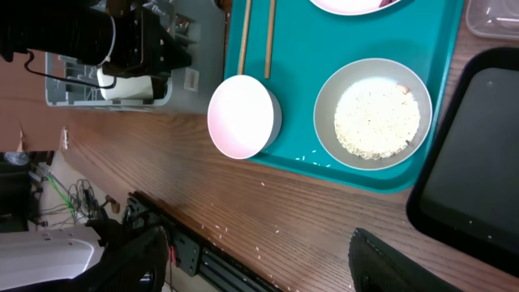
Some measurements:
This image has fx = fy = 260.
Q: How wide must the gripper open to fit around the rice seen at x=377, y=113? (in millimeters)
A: about 93 millimeters
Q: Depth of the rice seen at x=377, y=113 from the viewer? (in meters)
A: about 0.308 meters
